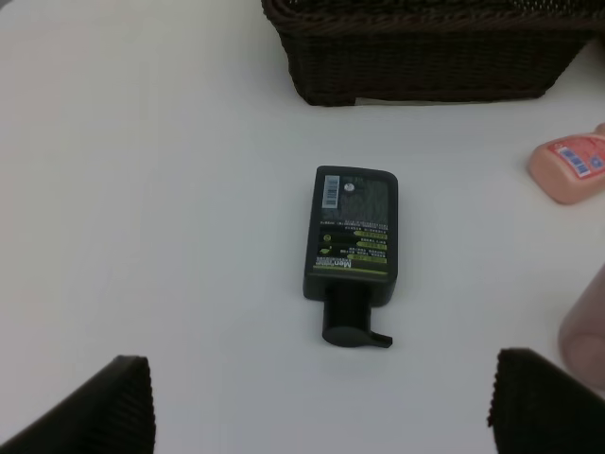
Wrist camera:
Input: How far am I from the pink bottle @ (570, 166), measured at the fingertips in inches? Digits only.
Output: 15.2
Input: How far are the gripper fingertips from the pump bottle @ (352, 235) in inches? Digits only.
Output: 11.2
Input: What's the forward offset of the cup from the fingertips along the tool axis in inches? Digits only.
Output: 8.0
Input: How far does the cup sit to either side of the jaws in inches? Digits only. Use signs: + is right.
Output: +6.7
